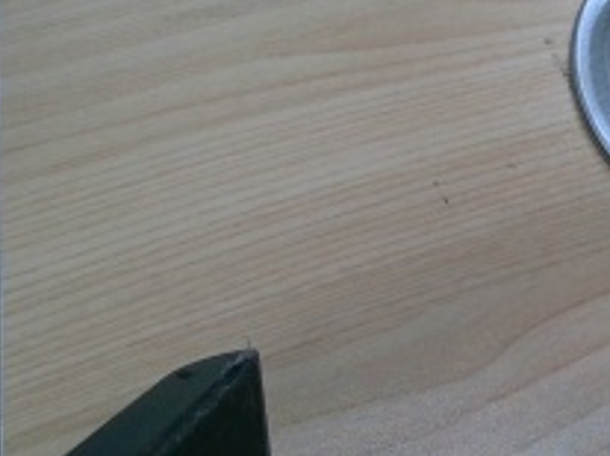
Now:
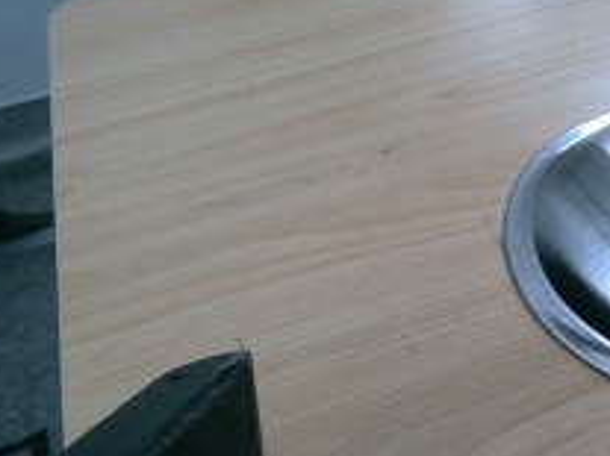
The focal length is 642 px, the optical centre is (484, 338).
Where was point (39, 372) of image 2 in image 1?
hidden
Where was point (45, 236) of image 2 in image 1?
hidden
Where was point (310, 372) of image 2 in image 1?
[314, 226]
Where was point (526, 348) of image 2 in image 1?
[598, 205]
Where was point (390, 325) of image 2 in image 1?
[419, 169]
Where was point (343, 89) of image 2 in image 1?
out of view
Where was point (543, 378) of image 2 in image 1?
out of view
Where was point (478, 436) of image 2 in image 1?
[533, 316]
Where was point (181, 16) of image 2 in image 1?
out of view
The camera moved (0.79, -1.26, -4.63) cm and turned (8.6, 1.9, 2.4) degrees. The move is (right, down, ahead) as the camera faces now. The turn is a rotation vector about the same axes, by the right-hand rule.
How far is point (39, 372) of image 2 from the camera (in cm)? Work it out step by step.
In image 1: hidden, so can't triangulate
Depth ~ 94.6 cm
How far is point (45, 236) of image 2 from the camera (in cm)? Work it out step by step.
In image 1: hidden, so can't triangulate
Depth ~ 110.9 cm
